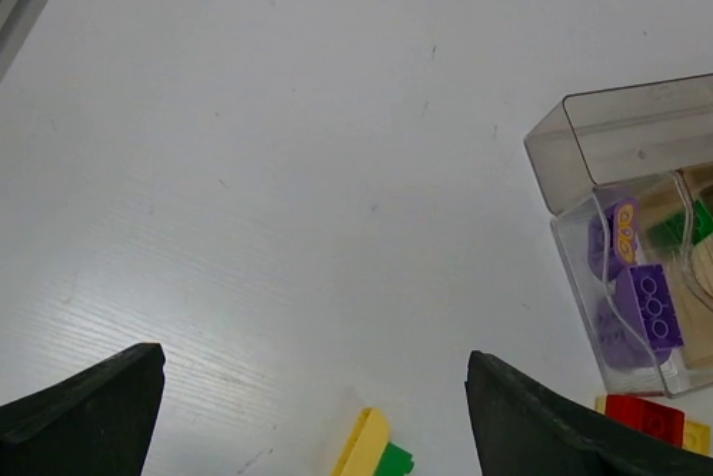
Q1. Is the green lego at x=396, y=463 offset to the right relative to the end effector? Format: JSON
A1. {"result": true}

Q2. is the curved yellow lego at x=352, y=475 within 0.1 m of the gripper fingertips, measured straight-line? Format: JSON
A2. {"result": false}

